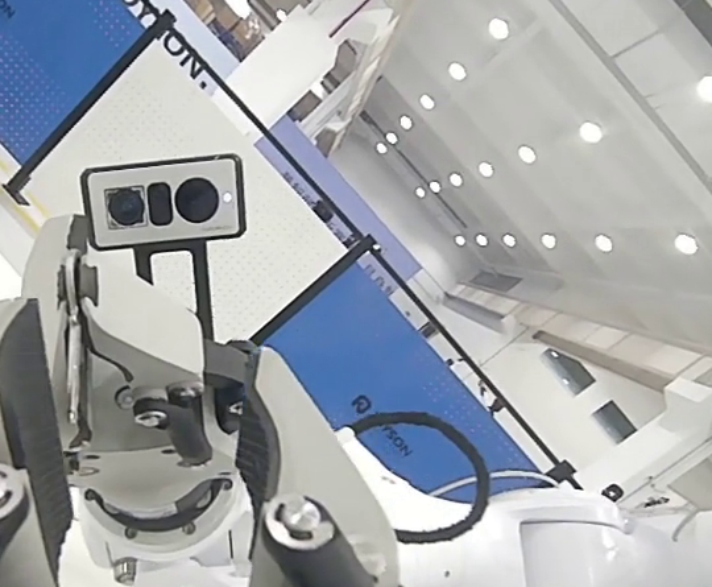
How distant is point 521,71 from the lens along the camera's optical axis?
230.60 inches

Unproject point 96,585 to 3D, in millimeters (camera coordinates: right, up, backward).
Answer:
(-176, -206, -398)

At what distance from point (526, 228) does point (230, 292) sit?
465.4 cm

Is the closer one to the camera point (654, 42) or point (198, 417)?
point (198, 417)

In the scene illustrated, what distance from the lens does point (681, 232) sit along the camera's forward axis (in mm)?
5958

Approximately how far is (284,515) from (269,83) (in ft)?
17.336

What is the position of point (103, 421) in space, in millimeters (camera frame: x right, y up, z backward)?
(-71, -36, -169)

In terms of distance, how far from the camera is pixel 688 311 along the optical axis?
6.428m

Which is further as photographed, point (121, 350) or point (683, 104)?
point (683, 104)

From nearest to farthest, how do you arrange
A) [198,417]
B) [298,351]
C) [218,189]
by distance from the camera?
[198,417]
[218,189]
[298,351]

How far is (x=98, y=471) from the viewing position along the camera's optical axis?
0.187 metres

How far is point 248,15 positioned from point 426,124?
6.617 ft

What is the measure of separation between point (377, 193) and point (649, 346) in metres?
2.870

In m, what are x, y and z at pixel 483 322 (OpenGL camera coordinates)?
(1.241, -0.312, -6.989)

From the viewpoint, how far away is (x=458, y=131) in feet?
22.475

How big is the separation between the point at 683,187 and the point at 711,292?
1.146m

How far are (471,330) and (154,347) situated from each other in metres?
6.860

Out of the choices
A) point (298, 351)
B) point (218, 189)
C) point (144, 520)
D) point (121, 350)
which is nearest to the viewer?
point (121, 350)

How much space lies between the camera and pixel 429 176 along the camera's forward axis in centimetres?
688.4

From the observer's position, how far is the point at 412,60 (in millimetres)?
6632

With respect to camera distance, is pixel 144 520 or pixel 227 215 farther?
pixel 227 215

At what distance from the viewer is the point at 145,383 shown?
0.508 feet

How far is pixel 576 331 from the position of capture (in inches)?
274.02
